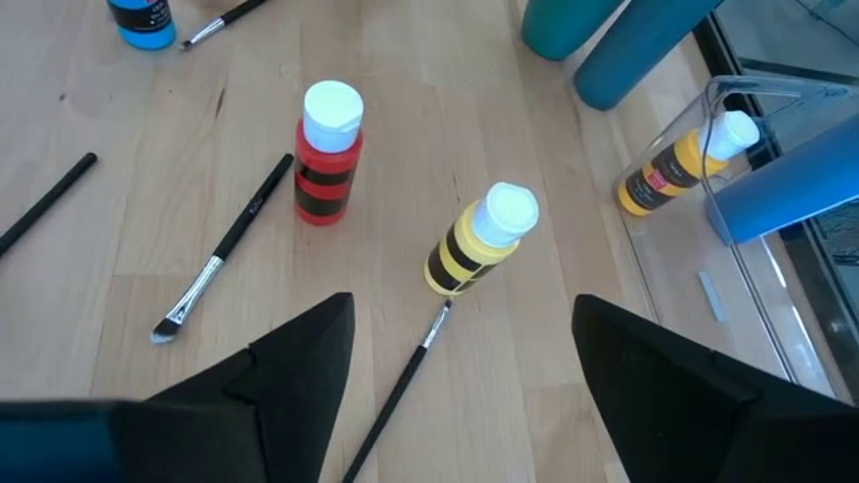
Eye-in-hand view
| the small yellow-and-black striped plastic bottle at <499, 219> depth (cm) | 20.2 |
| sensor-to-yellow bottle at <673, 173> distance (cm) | 30.8 |
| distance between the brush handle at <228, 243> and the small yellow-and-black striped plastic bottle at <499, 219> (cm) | 15.8 |
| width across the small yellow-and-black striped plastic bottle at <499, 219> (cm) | 3.1 |
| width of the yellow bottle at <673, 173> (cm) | 3.1 |
